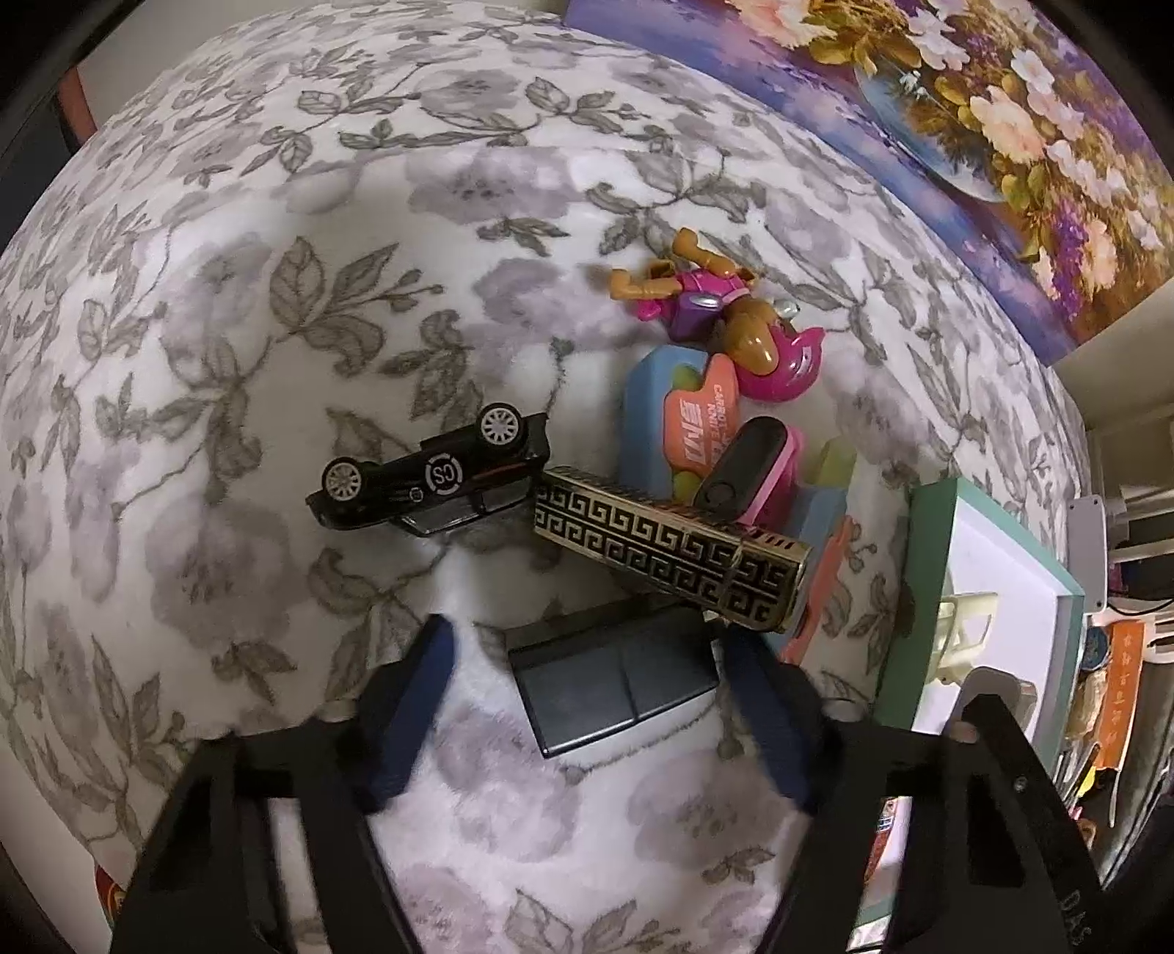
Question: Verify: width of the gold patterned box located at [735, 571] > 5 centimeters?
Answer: no

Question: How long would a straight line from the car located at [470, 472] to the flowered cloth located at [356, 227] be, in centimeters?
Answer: 13.4 centimeters

